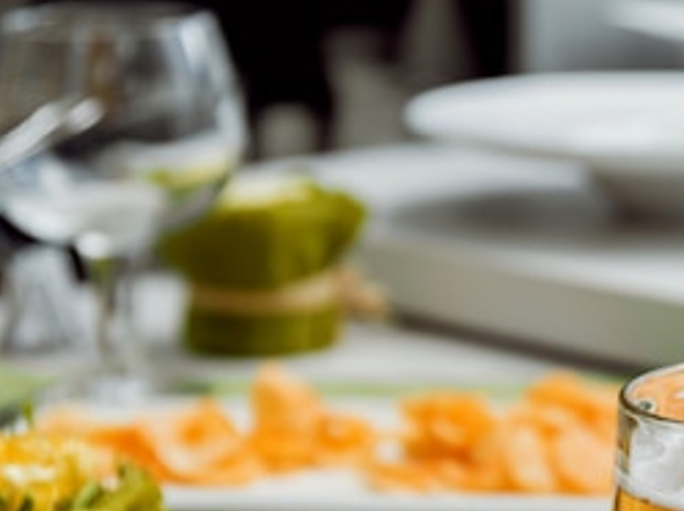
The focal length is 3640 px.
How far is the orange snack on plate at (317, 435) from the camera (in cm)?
137.2
